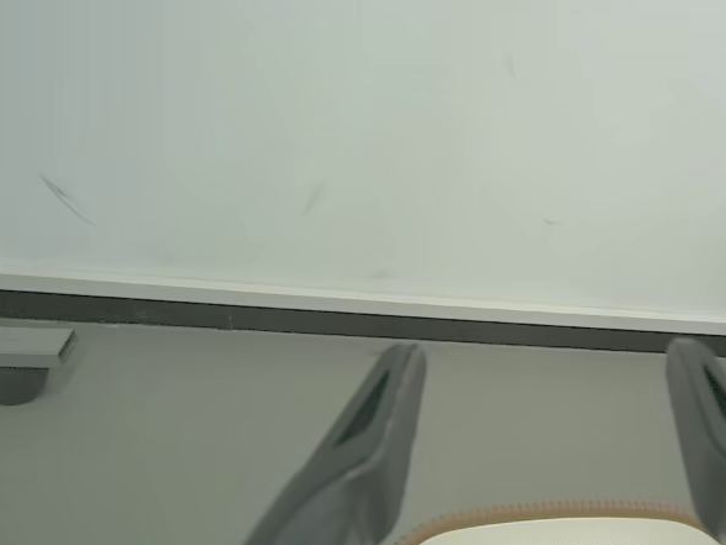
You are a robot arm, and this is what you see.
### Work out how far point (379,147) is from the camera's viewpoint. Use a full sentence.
The depth of point (379,147) is 27.2 inches.

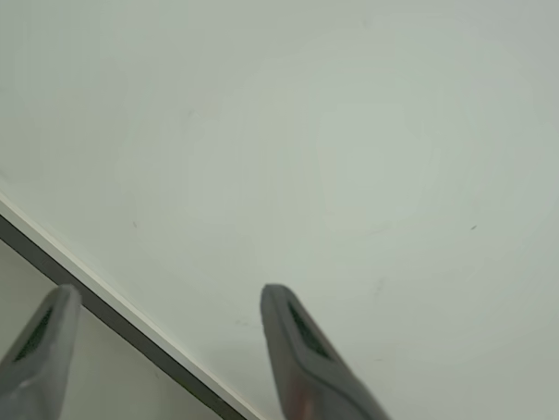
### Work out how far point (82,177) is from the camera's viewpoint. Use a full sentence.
The depth of point (82,177) is 25.3 inches.

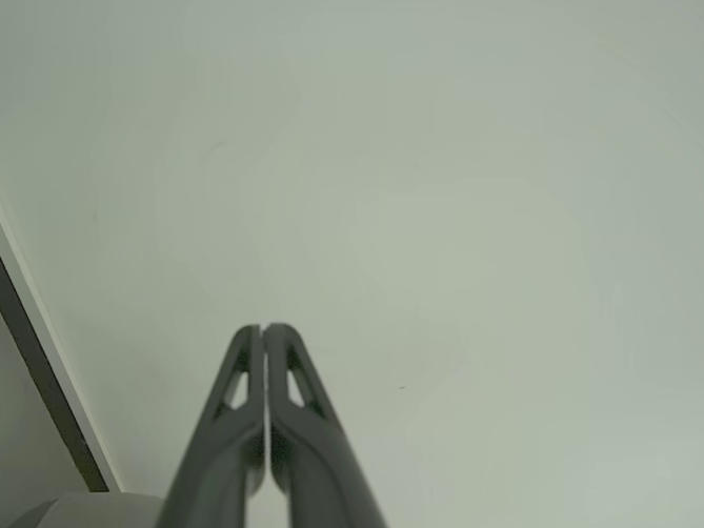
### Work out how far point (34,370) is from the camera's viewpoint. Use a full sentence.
The depth of point (34,370) is 29.2 inches.

